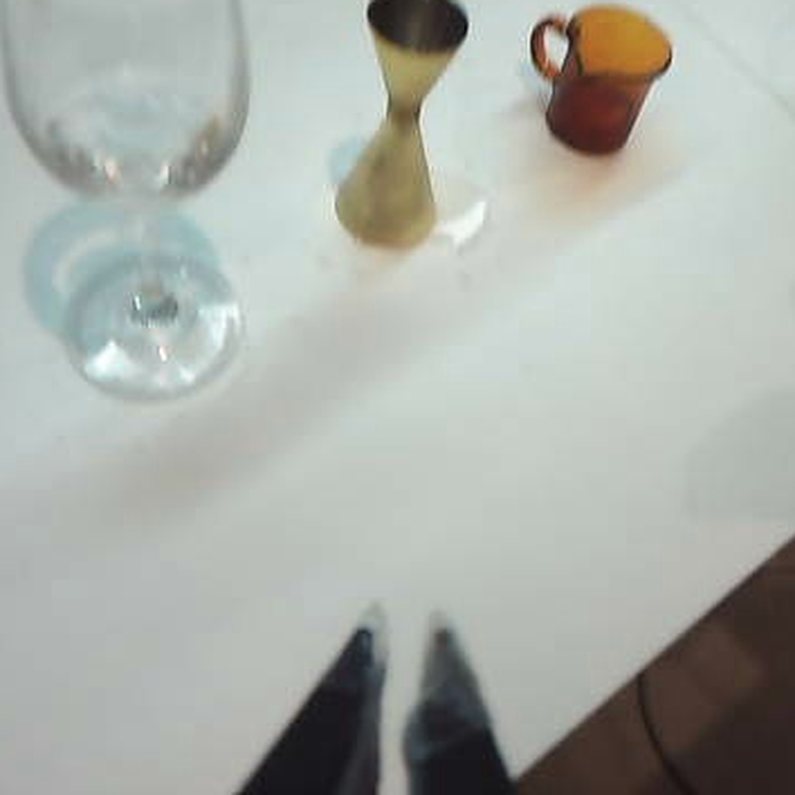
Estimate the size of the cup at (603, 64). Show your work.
Real size ~ 7.8 cm
Edge pixels: (592, 6), (620, 147)
Apparent size = sqrt((620 - 592)**2 + (147 - 6)**2) = 144 px
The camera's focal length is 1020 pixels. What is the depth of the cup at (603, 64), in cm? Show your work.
Distance = focal length * real size / apparent size = 1020 * 7.8 / 144 = 55.2 cm
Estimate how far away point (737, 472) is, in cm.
47.3
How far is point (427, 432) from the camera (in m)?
0.451
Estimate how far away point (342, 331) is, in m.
0.471
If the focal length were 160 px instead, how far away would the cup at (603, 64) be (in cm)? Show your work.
Distance = focal length * real size / apparent size = 160 * 7.8 / 144 = 8.7 cm
